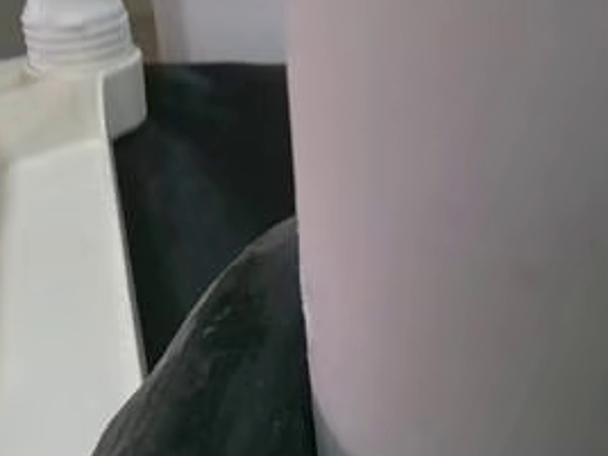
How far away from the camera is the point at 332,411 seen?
63 millimetres

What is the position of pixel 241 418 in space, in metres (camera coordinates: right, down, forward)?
(-0.004, 0.012, 0.062)

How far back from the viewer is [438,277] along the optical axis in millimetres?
54

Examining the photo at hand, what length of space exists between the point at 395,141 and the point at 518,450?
0.020 m

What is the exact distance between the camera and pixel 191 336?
0.233 ft

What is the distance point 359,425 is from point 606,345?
0.018 m

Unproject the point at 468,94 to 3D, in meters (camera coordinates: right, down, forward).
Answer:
(0.009, -0.007, 0.050)

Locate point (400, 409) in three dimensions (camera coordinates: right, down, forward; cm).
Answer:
(0.6, 1.1, 5.8)

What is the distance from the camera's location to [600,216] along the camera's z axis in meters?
0.050

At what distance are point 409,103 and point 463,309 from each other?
0.012 m

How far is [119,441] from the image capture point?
66 mm

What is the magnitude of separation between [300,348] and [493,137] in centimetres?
2.5

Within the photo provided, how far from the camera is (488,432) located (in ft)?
0.182

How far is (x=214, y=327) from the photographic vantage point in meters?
0.070

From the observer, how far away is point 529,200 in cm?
5.1

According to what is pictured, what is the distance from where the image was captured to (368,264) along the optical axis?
0.185 feet
